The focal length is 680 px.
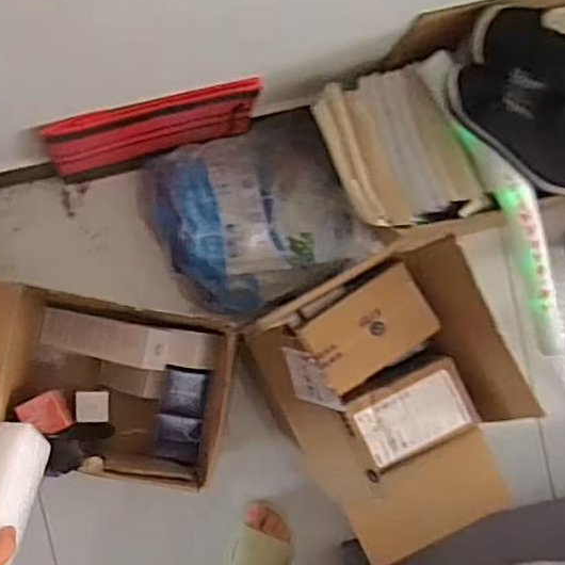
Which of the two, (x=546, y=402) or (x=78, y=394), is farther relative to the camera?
(x=546, y=402)

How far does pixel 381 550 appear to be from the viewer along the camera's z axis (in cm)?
87.9

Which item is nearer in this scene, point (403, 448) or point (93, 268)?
point (403, 448)

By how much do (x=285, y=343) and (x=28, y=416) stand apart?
346mm

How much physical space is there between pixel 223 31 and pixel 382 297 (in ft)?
1.770

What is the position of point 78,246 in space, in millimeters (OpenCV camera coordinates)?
(-313, -56, 1026)

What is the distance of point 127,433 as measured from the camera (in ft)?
3.408

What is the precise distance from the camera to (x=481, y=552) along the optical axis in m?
0.916

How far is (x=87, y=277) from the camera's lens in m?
1.034

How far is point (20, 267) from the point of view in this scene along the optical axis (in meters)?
1.010

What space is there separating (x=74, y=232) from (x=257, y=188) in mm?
285

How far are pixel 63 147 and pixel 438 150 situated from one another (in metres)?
0.479

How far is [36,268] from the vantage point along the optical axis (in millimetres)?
1017

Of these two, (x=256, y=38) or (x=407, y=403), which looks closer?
(x=407, y=403)

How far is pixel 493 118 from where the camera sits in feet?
3.034

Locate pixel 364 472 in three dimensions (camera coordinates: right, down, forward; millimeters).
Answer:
(99, 233, 828)

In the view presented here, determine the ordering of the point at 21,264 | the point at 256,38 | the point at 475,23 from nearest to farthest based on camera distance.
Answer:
the point at 475,23, the point at 21,264, the point at 256,38

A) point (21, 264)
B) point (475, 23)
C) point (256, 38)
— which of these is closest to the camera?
point (475, 23)

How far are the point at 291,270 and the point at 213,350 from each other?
0.601 feet

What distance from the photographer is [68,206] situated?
102.1 cm

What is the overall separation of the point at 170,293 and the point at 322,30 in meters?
0.463

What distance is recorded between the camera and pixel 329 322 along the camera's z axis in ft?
2.800

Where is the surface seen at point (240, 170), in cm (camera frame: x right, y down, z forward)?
(-6.4, -16.0, 101.6)
